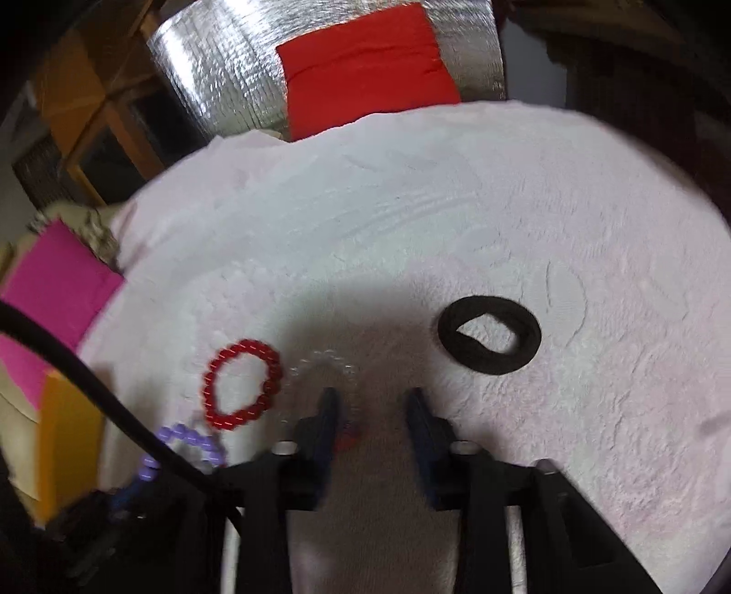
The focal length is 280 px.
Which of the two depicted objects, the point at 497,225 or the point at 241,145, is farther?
the point at 241,145

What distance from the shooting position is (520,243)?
16.0 centimetres

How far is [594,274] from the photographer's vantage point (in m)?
0.133

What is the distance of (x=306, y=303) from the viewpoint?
7.00 inches

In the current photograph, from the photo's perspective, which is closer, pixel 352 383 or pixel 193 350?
pixel 352 383

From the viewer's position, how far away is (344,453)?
0.121 meters

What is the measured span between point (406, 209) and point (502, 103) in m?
0.380

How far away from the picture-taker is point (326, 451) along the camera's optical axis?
0.286 ft

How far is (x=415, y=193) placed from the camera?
0.217 meters

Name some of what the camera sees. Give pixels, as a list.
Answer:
- black hair tie [489, 340]

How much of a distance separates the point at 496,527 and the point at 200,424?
0.179 m

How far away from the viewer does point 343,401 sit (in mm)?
135

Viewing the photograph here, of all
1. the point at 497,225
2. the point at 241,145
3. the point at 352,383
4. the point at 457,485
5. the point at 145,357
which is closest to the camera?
the point at 457,485

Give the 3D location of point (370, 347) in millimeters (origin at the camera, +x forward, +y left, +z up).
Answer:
(148, 0, -13)

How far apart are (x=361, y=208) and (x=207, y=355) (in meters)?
0.171

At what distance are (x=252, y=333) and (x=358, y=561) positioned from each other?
151mm

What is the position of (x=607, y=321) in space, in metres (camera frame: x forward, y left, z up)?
(0.116, -0.133, 0.000)

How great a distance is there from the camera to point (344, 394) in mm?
137
